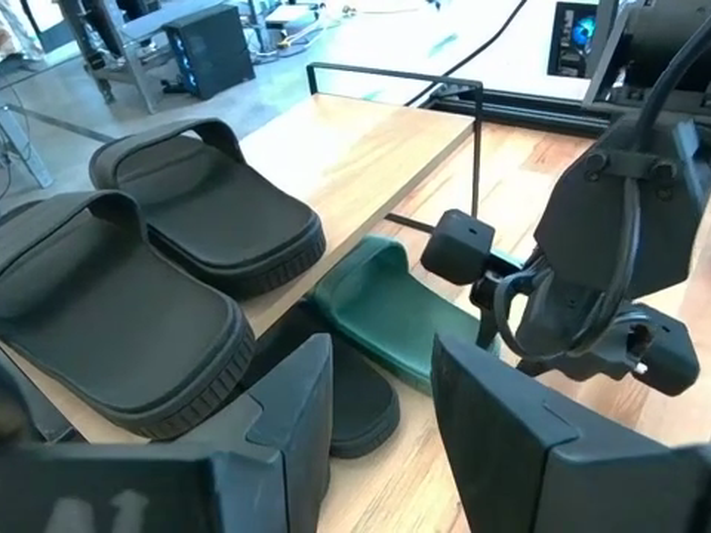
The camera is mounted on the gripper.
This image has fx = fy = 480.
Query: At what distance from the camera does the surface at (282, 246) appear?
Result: About 27.8 centimetres.
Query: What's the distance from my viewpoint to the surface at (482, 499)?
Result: About 7.9 centimetres.
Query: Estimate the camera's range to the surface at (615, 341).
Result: About 25.7 centimetres.
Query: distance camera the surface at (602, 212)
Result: About 21.0 centimetres.
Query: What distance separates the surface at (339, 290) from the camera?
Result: About 47.3 centimetres.
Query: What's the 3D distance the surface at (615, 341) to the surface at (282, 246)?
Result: About 18.9 centimetres.
